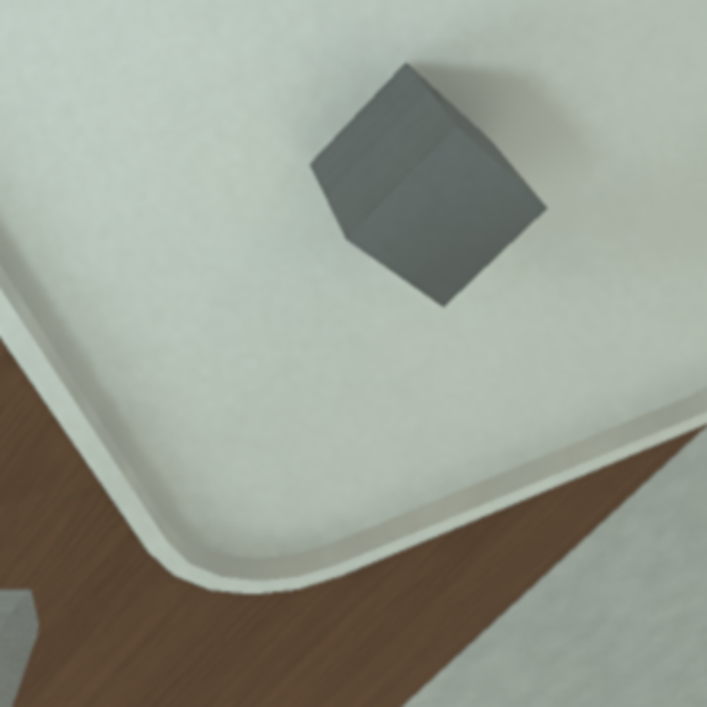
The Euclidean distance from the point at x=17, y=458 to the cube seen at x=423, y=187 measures 15.6 cm.
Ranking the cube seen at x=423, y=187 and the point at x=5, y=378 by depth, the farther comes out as the point at x=5, y=378.
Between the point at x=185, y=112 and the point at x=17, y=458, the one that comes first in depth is the point at x=185, y=112.
